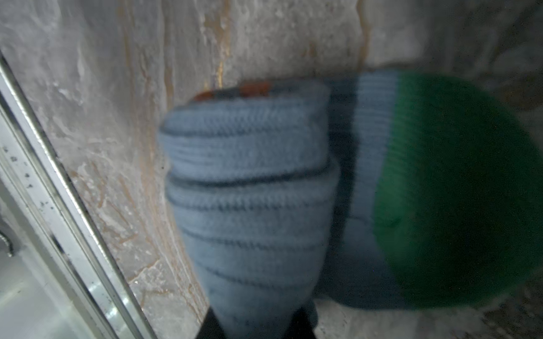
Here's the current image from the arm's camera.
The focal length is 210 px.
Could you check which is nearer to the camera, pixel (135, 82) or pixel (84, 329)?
Pixel (135, 82) is the nearer one.

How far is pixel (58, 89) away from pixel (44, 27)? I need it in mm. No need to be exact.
I'd say 25 mm.

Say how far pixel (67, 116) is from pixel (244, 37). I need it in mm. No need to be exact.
Approximately 99 mm.

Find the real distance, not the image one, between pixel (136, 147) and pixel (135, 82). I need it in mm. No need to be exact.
Roughly 29 mm.

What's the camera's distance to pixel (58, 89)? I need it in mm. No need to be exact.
The depth is 90 mm.

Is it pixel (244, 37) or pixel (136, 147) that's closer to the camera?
Closer: pixel (244, 37)

